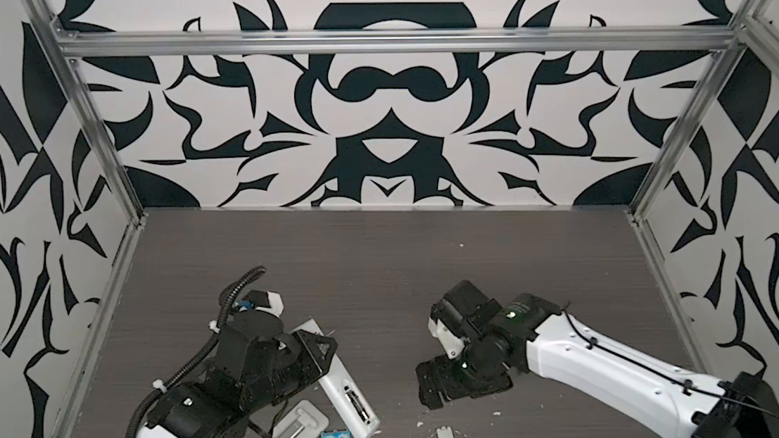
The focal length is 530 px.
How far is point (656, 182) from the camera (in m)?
1.185
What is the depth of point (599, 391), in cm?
53.7
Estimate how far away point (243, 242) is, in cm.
121.8
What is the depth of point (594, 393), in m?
0.547
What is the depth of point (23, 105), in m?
0.890
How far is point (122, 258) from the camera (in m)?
1.215
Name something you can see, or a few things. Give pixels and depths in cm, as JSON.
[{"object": "aluminium frame top bar", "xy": [65, 41], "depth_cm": 93.6}]
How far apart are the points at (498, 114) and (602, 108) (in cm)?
20.6
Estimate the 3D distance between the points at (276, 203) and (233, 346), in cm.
75.0
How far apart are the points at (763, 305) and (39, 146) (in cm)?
126.9
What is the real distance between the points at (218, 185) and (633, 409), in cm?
98.1
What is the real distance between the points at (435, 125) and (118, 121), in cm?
65.4
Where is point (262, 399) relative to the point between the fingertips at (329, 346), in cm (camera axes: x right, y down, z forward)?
-6.7, 3.8, -15.9
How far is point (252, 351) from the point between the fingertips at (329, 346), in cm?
21.6
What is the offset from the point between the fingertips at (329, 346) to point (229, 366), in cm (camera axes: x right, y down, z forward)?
-9.3, -1.0, -21.0
